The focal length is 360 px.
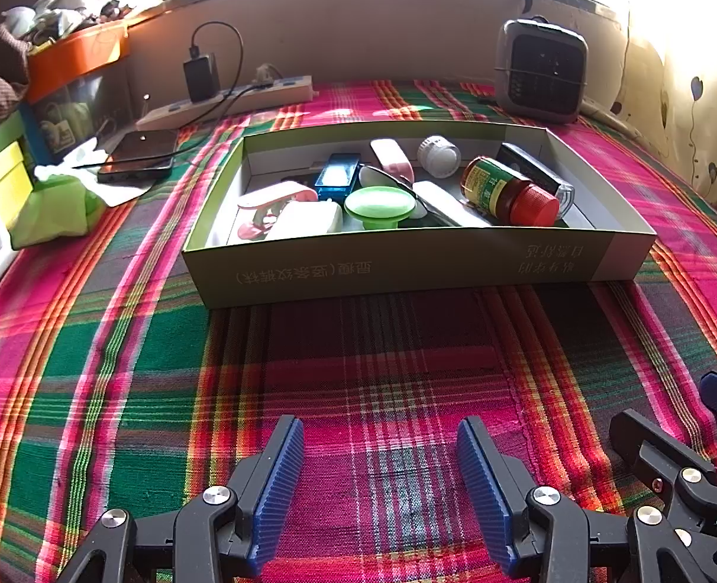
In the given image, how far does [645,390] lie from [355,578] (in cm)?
14.4

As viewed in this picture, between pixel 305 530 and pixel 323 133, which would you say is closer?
pixel 305 530

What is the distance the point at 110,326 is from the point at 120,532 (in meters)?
0.144

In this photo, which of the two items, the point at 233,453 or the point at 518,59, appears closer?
the point at 233,453

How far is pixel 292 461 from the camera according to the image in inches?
3.95

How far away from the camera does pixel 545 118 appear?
15.17 inches

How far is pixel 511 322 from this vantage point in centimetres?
15.5

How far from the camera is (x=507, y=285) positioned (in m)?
0.171

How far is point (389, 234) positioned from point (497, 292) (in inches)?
2.53

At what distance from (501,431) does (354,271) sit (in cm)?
8.9

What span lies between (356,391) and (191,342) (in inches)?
3.20

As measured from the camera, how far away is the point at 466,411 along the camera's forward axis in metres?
0.125

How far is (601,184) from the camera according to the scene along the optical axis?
0.193 meters

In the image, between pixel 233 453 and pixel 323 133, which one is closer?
pixel 233 453

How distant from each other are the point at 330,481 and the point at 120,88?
2.369 ft

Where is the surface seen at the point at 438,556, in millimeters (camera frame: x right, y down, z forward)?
(24, 81, 88)

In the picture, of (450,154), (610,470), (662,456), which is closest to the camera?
(662,456)

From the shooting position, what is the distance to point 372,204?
0.164m

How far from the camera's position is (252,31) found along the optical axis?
0.484m

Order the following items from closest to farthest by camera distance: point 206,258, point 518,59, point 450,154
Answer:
1. point 206,258
2. point 450,154
3. point 518,59

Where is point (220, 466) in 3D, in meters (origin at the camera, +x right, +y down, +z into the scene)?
(-0.051, 0.061, 0.113)

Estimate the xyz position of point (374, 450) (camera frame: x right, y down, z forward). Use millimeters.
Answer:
(5, 54, 117)

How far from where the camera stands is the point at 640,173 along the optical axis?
0.299m
